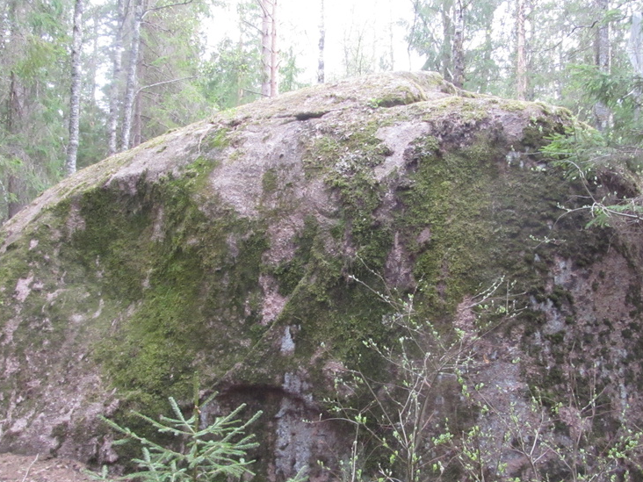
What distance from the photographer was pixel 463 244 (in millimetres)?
4935

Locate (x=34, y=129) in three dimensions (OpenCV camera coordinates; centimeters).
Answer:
(-596, -232, 1218)

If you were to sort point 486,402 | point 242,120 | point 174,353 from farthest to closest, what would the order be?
point 242,120 > point 174,353 > point 486,402

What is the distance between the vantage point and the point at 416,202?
5160 mm

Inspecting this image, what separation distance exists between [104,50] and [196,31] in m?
9.42

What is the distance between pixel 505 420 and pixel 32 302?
496 cm

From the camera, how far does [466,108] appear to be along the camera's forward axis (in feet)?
18.4

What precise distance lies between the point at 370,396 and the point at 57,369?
10.6ft

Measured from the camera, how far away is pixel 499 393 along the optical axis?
4455mm

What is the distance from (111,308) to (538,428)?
4491mm

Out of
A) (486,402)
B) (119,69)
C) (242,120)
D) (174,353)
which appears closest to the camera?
(486,402)

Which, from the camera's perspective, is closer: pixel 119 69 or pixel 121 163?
pixel 121 163

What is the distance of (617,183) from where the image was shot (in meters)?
5.18

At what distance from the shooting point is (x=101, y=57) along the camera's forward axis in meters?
25.8

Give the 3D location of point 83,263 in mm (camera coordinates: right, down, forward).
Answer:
(-2646, 259, 6439)

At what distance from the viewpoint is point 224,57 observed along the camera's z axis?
55.3 feet

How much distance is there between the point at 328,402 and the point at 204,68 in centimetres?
1413

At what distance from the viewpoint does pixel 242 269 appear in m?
5.46

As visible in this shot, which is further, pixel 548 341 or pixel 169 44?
pixel 169 44

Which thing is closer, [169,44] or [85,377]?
[85,377]

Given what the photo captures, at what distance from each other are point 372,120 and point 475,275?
2.00 metres

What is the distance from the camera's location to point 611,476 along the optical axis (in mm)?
3125

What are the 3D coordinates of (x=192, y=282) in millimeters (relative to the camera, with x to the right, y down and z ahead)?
(-1265, 411, 5664)
